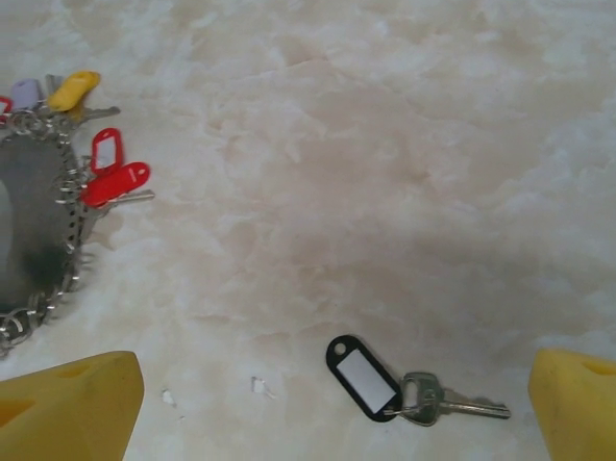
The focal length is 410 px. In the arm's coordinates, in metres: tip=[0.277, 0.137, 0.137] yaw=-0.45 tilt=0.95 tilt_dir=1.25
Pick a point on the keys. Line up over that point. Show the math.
Keys: pixel (417, 392)
Spot straight below the gripper: (378, 403)
Error right in the picture ≈ 0.019 m
Error up in the picture ≈ 0.004 m
Picture right, in the arm's axes = (cos(yaw), sin(yaw)) = (cos(-0.45), sin(-0.45)) = (0.900, -0.435)
Picture up, in the arm's axes = (-sin(yaw), cos(yaw)) = (0.435, 0.900)
Move = error right × picture right + error up × picture up = 0.019 × (0.900, -0.435) + 0.004 × (0.435, 0.900) = (0.019, -0.005) m
New position = tip + move = (0.277, 0.137) + (0.019, -0.005) = (0.296, 0.132) m
Length of the move = √(0.019² + (-0.005)²) = 0.01965 m
Lined up to begin with (within 0.02 m)? 0.01965 < 0.02, so yes
